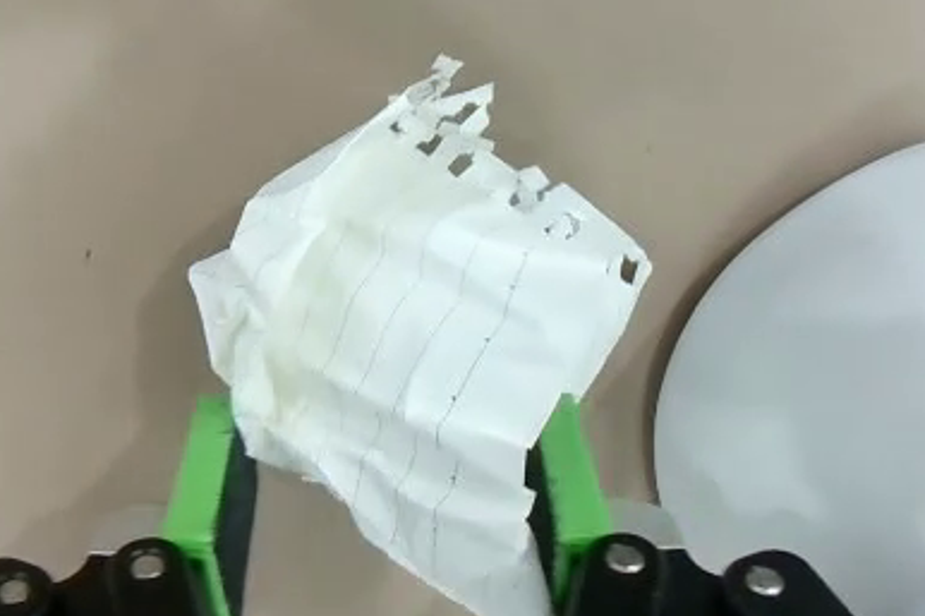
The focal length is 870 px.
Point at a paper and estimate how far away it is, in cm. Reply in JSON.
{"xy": [408, 298], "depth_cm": 12.7}
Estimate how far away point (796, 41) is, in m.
0.172
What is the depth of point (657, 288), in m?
0.180
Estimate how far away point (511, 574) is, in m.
0.120
